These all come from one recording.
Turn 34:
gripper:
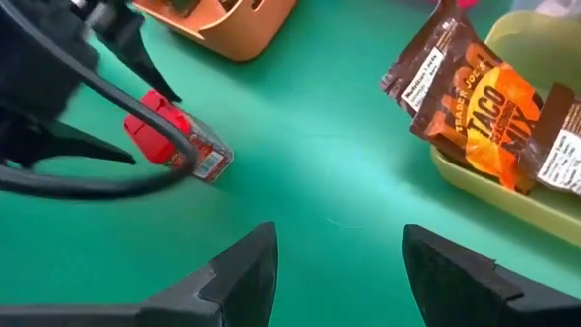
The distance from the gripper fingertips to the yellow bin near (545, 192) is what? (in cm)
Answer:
21.4 cm
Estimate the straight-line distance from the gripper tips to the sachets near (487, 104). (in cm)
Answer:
17.3 cm
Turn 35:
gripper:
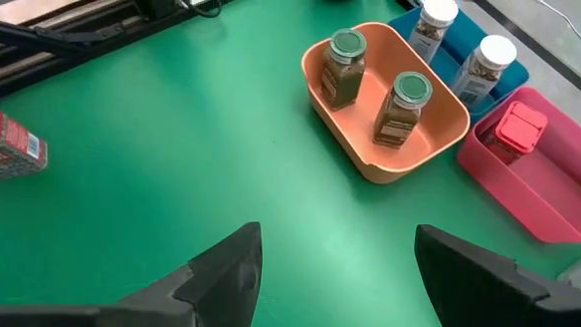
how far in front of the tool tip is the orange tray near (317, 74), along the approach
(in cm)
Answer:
38.3 cm
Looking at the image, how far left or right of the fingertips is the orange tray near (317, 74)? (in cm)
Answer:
left: 0.4 cm
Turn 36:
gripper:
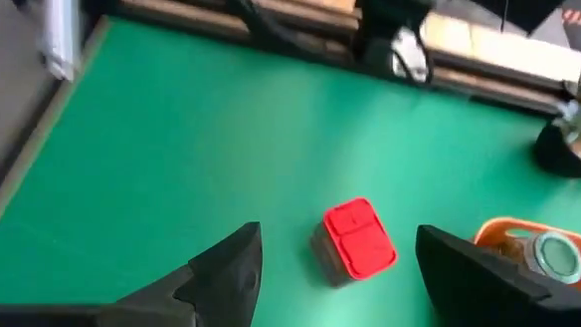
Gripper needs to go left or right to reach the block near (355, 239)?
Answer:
right
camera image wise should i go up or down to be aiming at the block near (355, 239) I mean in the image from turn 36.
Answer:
down
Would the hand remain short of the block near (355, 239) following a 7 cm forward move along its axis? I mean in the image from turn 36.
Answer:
yes
